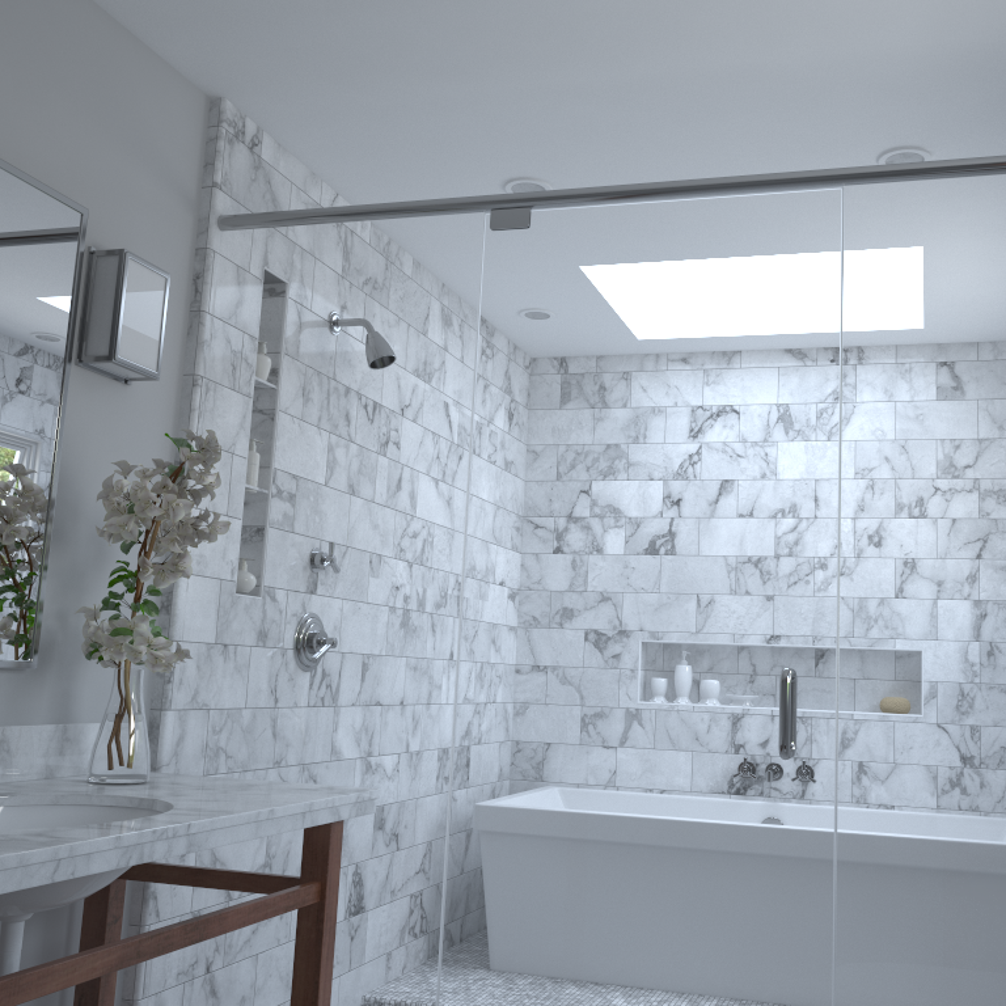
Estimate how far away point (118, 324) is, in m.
2.534
